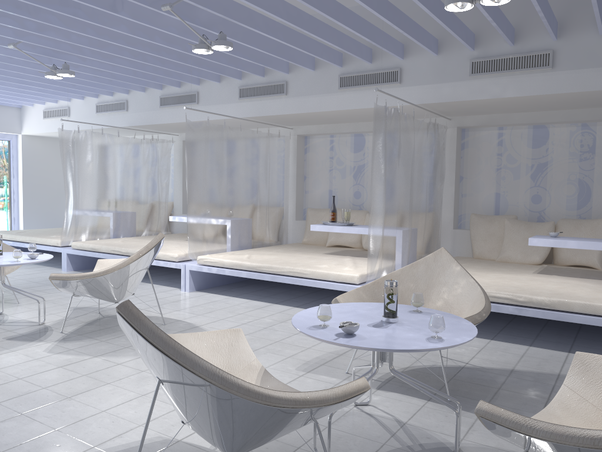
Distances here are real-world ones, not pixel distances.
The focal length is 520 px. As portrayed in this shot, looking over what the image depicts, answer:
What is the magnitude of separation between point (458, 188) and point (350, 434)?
14.2 feet

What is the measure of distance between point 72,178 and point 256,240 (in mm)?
2571

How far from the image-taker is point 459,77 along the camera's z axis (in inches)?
196

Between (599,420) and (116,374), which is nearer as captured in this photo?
(599,420)

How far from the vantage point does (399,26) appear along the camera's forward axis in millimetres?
4257

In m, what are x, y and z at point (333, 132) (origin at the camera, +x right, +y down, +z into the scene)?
(0.43, -1.23, 6.87)

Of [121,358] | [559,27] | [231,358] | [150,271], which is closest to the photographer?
[231,358]

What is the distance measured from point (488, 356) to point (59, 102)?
7.68 metres

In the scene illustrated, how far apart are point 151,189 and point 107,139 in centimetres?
105

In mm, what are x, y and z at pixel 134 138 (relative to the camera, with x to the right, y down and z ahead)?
(-2460, -1288, 7694)

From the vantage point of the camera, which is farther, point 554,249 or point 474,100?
point 554,249

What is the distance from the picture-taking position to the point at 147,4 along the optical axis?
3.84 m

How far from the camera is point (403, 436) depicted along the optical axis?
7.89 feet

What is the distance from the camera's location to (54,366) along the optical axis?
128 inches

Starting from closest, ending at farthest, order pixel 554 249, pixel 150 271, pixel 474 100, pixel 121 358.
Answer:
pixel 121 358 → pixel 474 100 → pixel 554 249 → pixel 150 271

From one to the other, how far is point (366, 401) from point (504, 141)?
4.13 metres

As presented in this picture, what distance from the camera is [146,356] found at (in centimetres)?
171

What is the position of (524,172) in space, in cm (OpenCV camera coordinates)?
(249, -59, 581)

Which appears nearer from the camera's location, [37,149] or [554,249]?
[554,249]

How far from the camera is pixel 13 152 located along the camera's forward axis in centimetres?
914

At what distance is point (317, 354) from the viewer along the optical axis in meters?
3.59

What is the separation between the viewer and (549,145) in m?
5.66

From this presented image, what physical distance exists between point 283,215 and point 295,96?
1.79m
